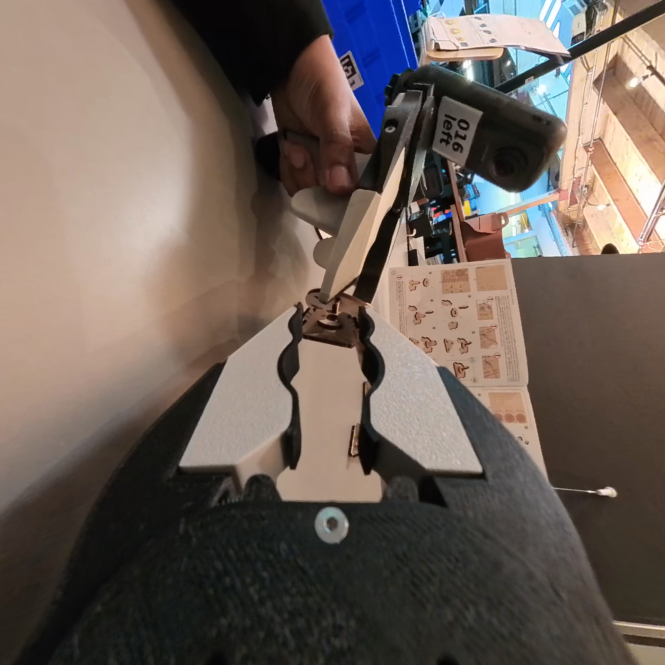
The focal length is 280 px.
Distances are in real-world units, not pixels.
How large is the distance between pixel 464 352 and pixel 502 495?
34.9 cm

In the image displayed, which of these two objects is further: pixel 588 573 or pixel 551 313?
pixel 551 313

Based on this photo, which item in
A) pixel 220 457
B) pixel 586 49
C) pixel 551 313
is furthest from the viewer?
pixel 586 49

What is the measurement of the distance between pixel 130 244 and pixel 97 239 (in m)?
0.013

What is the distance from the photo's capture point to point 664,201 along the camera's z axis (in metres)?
3.591

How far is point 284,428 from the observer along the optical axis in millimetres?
72

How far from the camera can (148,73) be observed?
15.3 cm

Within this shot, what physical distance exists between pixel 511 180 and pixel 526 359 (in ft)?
0.936

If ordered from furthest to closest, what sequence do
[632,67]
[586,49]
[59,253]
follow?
[632,67] → [586,49] → [59,253]

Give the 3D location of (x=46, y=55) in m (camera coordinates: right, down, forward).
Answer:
(-0.117, -0.113, 0.114)

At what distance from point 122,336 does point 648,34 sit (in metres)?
6.622

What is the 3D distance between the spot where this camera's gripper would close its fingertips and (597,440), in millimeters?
403

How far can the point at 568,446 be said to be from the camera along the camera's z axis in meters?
0.343

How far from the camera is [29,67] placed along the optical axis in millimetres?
109

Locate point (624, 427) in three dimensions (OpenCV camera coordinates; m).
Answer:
(0.358, 0.117, 0.342)

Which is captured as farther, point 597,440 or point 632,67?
point 632,67

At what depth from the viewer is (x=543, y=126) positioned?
0.167 metres

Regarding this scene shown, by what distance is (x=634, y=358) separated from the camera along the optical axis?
0.372 meters

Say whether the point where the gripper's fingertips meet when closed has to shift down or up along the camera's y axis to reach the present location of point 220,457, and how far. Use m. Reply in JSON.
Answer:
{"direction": "down", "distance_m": 0.043}

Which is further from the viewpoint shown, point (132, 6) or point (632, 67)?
point (632, 67)

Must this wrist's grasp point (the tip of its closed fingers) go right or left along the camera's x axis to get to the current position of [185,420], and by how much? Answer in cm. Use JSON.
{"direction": "left", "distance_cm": 3.9}

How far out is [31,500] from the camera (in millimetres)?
89

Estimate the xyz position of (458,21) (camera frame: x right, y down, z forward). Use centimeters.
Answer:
(45.4, -112.3, 100.9)

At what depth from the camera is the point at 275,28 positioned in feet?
0.553

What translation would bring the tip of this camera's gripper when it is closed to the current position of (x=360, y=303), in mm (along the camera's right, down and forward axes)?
(15, -2, 3)

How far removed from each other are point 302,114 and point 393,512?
23.6cm

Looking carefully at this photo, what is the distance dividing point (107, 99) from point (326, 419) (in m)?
0.236
